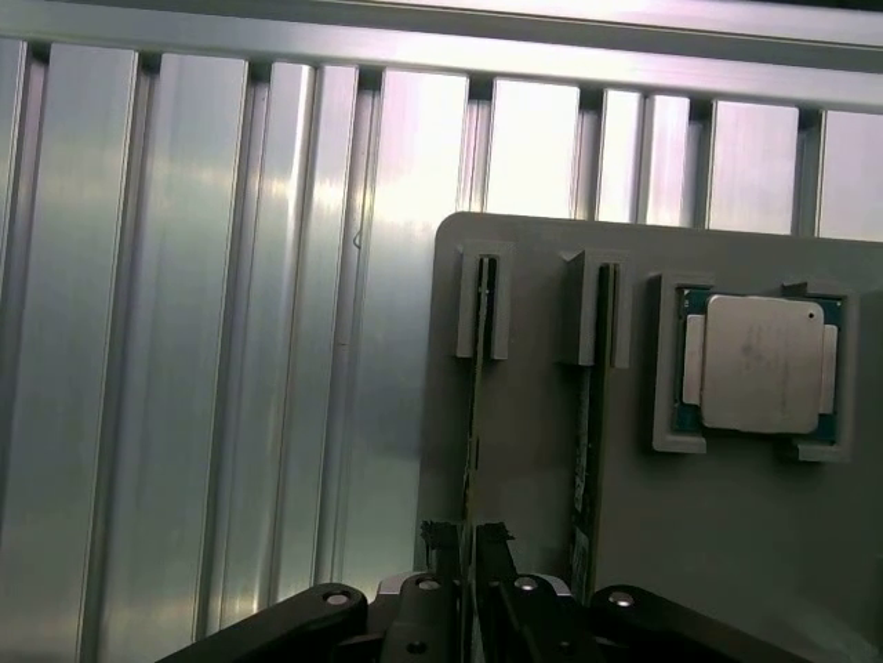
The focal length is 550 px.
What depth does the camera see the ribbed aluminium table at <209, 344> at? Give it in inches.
Approximately 7.5 in
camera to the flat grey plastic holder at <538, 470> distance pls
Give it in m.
Approximately 0.182 m
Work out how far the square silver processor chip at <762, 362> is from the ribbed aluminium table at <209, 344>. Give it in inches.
Approximately 7.2 in
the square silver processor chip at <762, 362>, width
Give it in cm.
Approximately 3.8 cm
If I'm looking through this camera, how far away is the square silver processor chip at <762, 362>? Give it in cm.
Approximately 17.1 cm
